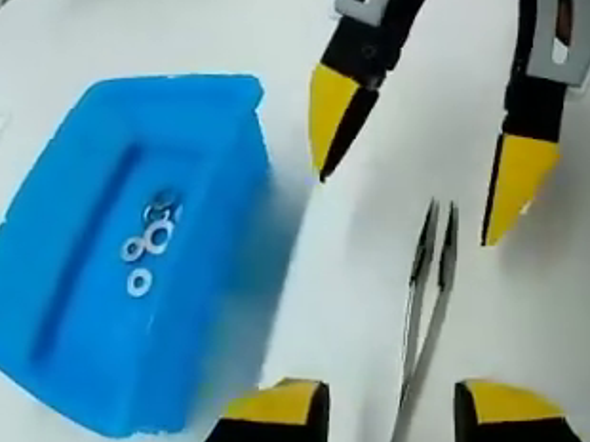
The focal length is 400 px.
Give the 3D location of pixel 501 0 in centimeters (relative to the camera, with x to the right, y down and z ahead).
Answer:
(18.3, -20.8, 29.8)

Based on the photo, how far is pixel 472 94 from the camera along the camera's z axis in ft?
0.753

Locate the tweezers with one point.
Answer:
[448,258]

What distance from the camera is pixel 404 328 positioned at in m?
0.160

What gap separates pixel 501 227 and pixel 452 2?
0.264m

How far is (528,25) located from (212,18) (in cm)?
31.0

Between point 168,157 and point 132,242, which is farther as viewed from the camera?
point 168,157

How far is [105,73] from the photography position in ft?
1.074

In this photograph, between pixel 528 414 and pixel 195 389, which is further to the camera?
pixel 195 389

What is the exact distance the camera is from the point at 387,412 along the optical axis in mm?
143

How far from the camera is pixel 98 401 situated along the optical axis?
0.161 metres

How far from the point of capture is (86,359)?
0.176 metres

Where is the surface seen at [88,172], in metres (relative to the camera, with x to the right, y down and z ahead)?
(-0.128, -0.027, 0.221)

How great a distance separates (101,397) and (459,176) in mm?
213

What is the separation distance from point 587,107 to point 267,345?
0.245 m

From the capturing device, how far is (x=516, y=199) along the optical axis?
0.427 feet

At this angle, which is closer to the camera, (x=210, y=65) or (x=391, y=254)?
(x=391, y=254)

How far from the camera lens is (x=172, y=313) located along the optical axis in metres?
0.142
